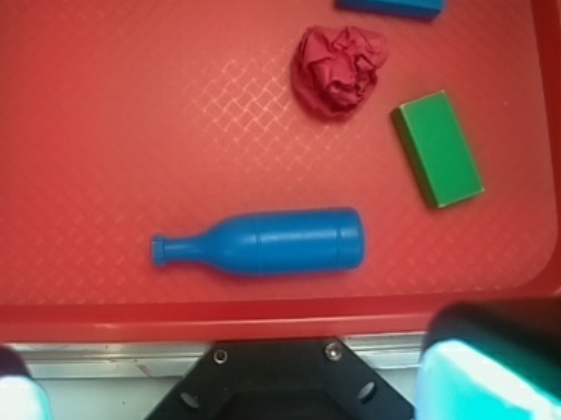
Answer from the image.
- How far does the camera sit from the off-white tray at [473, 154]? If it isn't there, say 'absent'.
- absent
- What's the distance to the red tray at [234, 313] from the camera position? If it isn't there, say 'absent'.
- 27.6 cm
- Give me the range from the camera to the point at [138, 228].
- 28.3 cm
